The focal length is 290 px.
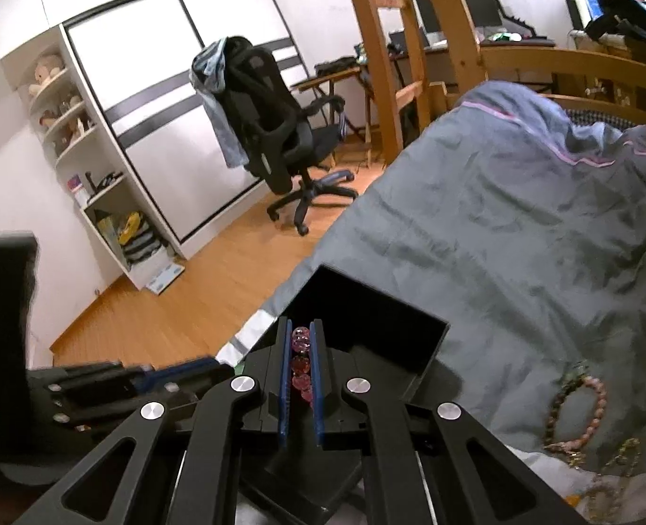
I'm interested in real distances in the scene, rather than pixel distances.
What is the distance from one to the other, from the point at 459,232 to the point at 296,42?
8.825 feet

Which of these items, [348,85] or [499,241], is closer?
[499,241]

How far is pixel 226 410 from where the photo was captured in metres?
0.07

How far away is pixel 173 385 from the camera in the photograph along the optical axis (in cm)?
12.8

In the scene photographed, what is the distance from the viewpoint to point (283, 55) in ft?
6.84

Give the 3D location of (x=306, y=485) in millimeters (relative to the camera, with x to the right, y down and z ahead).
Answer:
(-9, 181, 186)

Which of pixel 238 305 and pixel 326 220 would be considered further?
pixel 326 220

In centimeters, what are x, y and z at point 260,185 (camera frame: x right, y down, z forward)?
(-48.1, -60.2, 218.4)

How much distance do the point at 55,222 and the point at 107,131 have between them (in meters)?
0.87

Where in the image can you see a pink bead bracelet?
(301, 364)

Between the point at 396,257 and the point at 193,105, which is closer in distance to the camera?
the point at 396,257

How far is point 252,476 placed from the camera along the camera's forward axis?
172 millimetres

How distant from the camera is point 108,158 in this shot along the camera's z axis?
1569mm

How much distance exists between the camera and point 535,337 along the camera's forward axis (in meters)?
0.20

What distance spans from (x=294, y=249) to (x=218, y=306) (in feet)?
1.56

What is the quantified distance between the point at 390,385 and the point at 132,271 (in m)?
2.03

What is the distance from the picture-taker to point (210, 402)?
70 millimetres

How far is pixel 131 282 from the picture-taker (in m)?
1.89
